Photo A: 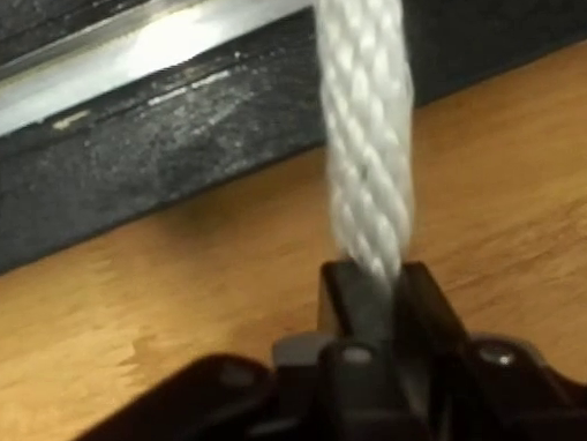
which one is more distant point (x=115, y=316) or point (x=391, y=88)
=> point (x=115, y=316)
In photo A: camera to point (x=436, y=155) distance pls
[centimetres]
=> 23.2
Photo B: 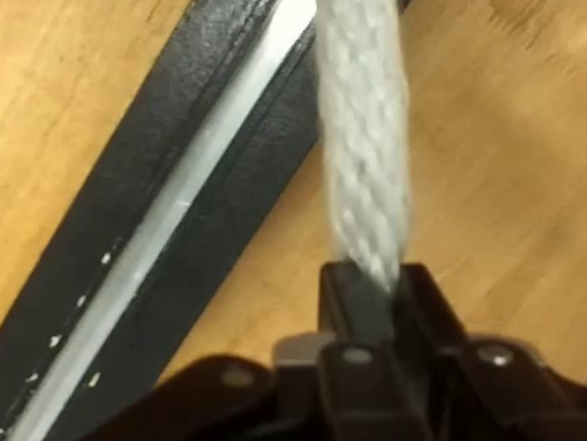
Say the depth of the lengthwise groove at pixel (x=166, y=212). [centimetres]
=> 33.1
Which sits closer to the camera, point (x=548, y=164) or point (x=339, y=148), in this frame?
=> point (x=339, y=148)
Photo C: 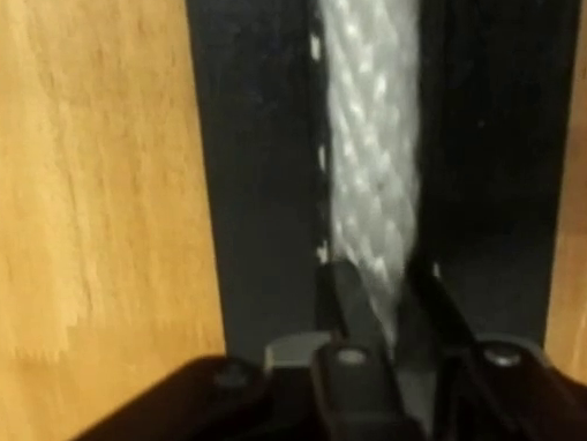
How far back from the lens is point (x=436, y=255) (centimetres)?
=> 16.9
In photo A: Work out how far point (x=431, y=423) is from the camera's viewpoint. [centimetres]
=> 13.9
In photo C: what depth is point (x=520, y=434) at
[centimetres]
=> 10.5
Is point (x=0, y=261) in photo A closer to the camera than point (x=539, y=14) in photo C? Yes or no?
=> no
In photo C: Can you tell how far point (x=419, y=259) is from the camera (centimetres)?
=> 17.0
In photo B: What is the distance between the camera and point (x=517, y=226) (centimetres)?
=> 37.3
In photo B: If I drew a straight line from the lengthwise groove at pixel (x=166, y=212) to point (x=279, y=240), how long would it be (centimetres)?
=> 7.1
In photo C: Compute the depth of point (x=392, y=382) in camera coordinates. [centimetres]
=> 12.1
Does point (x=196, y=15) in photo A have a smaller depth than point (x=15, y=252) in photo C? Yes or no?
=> yes
